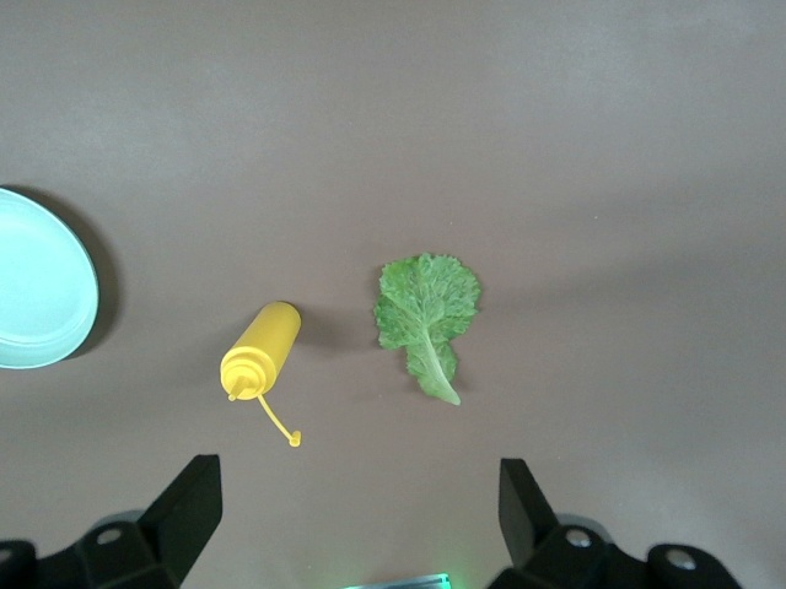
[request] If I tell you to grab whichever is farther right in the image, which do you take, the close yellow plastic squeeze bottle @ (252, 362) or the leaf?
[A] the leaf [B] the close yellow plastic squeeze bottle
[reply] [A]
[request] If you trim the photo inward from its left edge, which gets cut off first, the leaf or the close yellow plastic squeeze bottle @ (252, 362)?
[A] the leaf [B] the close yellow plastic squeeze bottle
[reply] [B]
